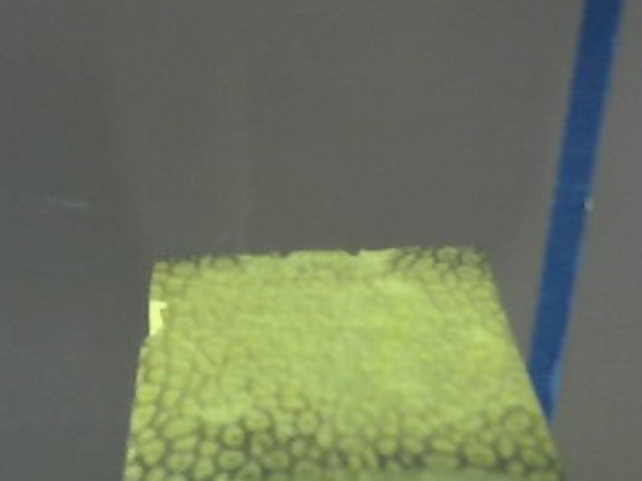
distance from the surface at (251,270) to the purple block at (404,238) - No purple block visible.
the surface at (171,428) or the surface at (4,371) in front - The surface at (171,428).
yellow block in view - 1.
